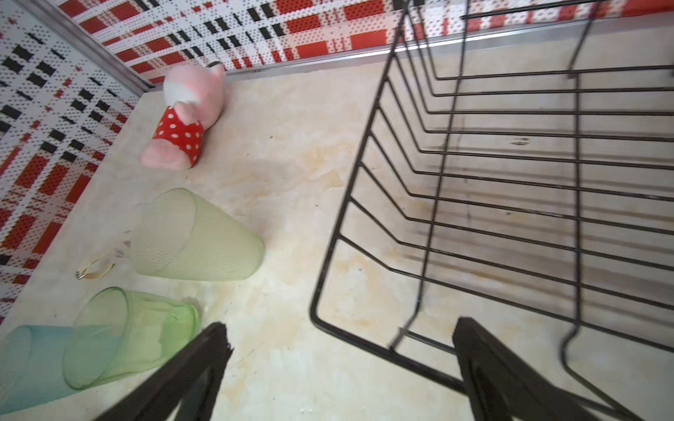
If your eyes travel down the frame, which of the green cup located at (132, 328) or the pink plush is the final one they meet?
The green cup
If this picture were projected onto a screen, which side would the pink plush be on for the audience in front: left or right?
Left
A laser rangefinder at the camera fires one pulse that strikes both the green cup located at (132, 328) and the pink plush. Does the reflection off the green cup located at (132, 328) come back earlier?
Yes
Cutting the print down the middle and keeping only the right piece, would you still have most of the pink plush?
No
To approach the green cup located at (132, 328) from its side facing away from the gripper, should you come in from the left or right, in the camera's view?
Left
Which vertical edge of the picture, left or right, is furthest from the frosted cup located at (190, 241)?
Right
